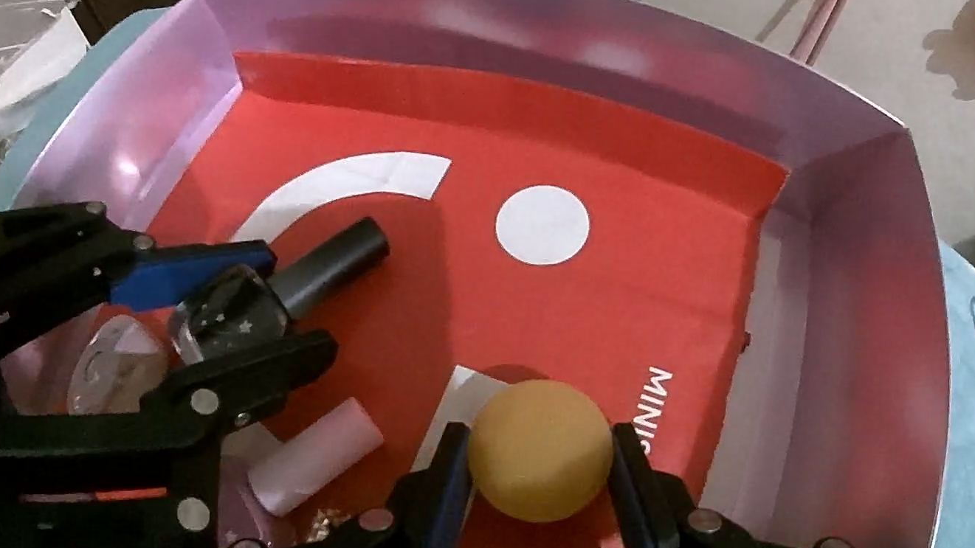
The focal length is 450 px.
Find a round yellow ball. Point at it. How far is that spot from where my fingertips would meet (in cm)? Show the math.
Where the fingertips would meet: at (541, 445), depth ≈ 12.9 cm
Round yellow ball: at (538, 450), depth ≈ 11.0 cm
Forward = object depth - fingertip depth = 11.0 - 12.9 = -1.9 cm
Right of the fingertips ≈ -0.1 cm
Down from the fingertips ≈ -0.4 cm
Straight-line distance = √(forward² + right² + down²) = √((-1.9)² + (-0.1)² + (-0.4)²) = 1.9 cm
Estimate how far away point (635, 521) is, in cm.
8.6
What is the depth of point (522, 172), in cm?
16.2
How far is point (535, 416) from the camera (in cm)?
11.4
